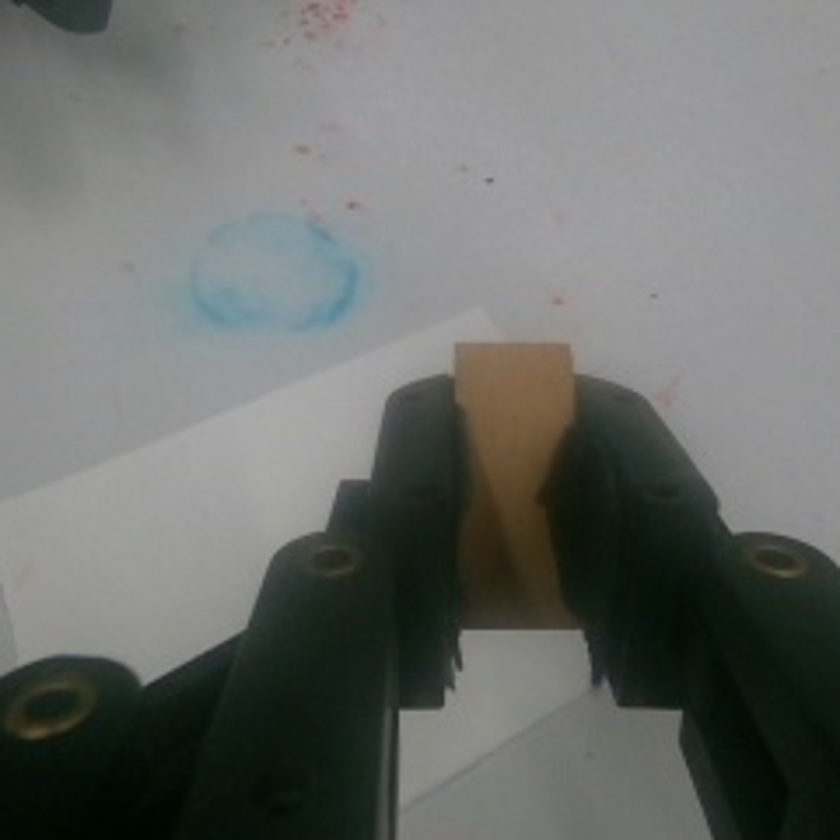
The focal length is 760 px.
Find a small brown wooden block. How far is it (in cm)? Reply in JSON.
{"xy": [509, 442], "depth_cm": 9.7}
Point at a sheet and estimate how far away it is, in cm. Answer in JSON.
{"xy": [218, 477], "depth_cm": 19.4}
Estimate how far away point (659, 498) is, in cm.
7.8
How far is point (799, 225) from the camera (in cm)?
26.3
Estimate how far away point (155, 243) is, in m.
0.227
